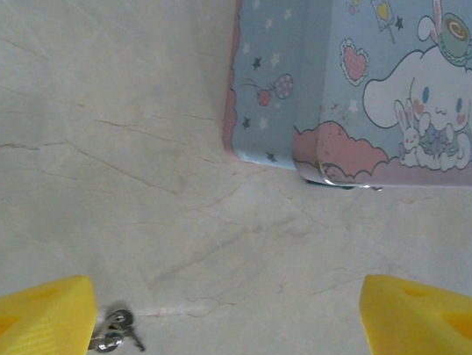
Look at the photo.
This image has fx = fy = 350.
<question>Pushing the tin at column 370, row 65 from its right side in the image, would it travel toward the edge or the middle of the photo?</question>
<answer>The middle.</answer>
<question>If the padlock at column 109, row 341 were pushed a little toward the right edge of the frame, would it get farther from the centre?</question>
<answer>No.</answer>
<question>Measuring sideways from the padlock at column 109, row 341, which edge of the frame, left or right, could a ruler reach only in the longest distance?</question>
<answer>Right.</answer>
